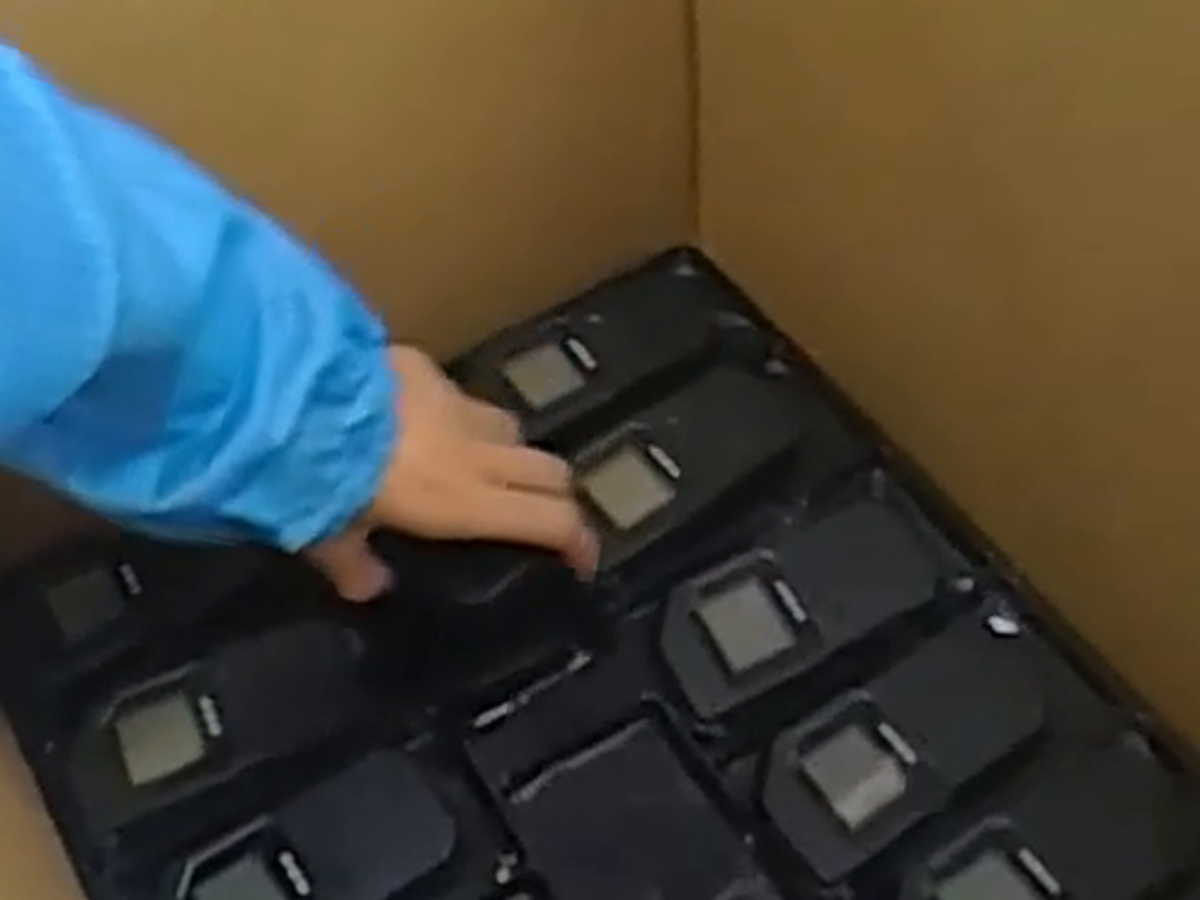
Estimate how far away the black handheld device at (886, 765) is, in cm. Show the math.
Endpoints: (778, 833), (1025, 652)
True size ≈ 11.5 cm
Size in pixels = √((1025 - 778)² + (833 - 652)²) = 306 px
Focal length ≈ 1640 px
Distance from the camera = focal length · true size / size in pixels = 1640 · 11.5 / 306 = 61.6 cm
